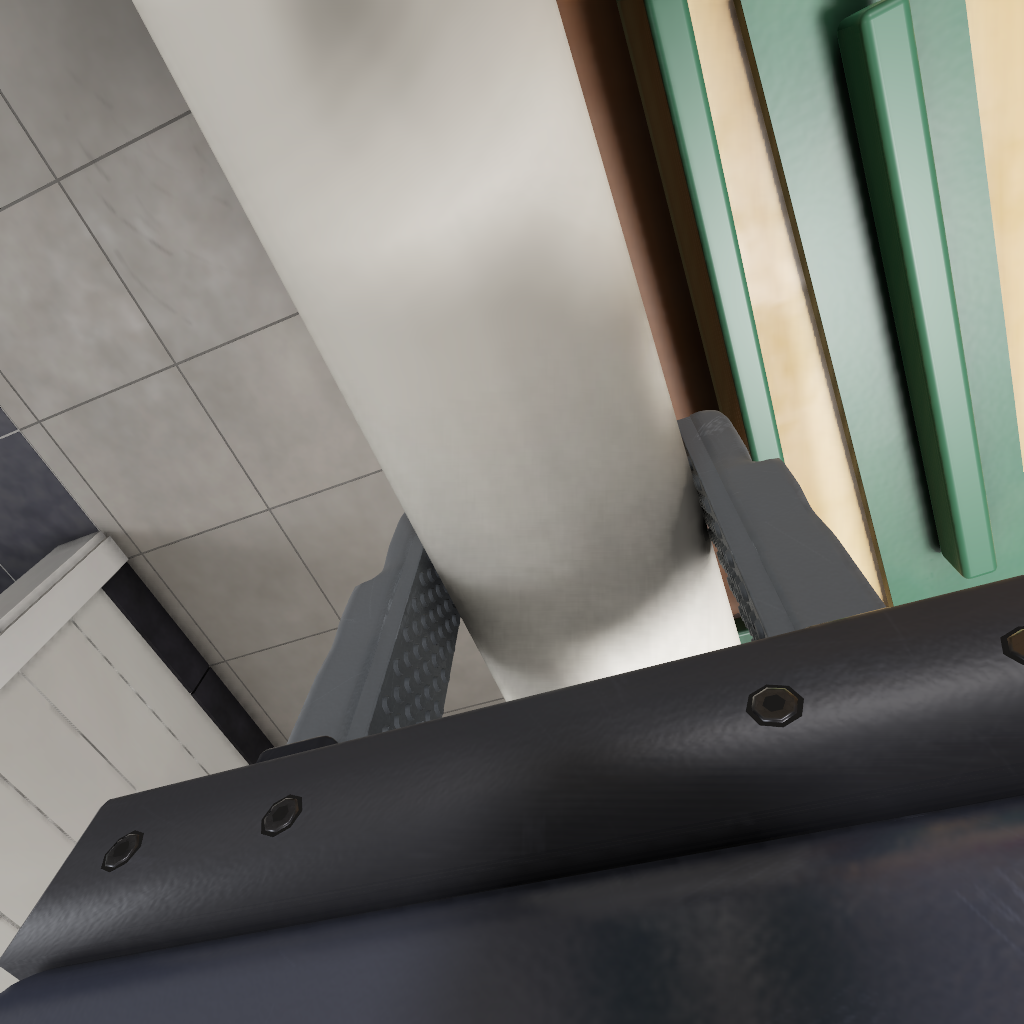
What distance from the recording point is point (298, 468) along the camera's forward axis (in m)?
1.210

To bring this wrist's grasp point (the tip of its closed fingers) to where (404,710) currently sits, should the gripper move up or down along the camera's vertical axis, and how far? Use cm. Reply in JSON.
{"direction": "down", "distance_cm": 3.6}

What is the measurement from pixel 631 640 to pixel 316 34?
3.94 inches

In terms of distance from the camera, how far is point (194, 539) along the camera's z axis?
4.260 feet

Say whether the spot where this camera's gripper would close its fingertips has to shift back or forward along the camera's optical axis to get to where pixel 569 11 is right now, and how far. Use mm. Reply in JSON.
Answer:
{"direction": "forward", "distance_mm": 47}

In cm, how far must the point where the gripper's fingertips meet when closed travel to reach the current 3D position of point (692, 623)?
4.5

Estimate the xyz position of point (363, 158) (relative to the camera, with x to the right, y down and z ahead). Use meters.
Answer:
(-0.018, -0.044, 0.082)

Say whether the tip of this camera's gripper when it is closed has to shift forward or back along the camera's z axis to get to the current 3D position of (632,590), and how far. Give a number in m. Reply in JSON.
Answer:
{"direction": "back", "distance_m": 0.040}

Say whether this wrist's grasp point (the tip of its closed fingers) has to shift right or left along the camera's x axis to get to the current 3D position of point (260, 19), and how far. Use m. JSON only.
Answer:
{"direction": "left", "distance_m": 0.042}

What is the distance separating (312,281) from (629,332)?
0.159 feet

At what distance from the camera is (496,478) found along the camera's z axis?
4.08 inches

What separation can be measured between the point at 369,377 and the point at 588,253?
37 millimetres

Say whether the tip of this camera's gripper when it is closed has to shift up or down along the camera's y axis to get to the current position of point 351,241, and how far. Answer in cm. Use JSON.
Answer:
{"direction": "up", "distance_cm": 3.2}

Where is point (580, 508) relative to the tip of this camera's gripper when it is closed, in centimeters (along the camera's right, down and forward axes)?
(-0.2, 0.3, -4.9)

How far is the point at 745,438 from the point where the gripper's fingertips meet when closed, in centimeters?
9.2

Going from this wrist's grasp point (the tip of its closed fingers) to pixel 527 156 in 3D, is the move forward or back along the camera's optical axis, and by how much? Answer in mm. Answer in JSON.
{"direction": "back", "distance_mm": 69}

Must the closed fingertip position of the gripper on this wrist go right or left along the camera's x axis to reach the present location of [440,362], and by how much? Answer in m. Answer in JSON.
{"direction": "left", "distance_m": 0.023}

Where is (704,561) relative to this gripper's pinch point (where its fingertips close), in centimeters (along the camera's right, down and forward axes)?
(2.5, 1.3, -2.8)

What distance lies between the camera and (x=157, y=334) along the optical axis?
109.9cm

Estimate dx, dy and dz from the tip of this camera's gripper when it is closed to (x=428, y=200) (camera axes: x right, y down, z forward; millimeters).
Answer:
(-23, -36, -71)
